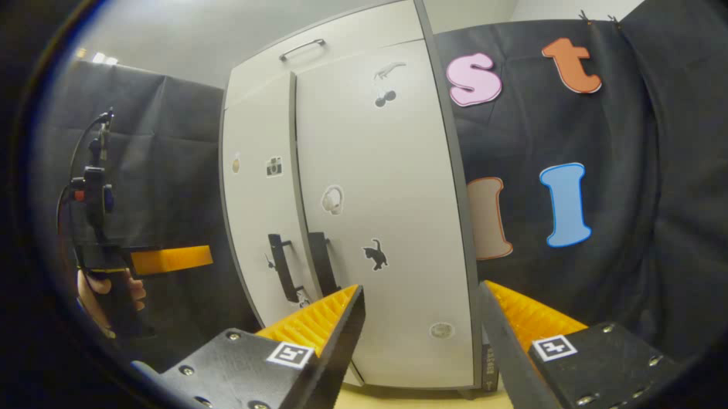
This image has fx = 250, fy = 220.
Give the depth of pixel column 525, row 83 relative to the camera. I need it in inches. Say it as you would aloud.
Twenty-five inches
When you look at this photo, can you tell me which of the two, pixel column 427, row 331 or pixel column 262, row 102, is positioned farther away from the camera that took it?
Pixel column 262, row 102
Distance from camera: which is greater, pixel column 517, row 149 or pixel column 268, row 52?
Pixel column 517, row 149
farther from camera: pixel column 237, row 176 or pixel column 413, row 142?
Pixel column 237, row 176
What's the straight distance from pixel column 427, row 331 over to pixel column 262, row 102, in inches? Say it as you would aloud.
Twenty-five inches
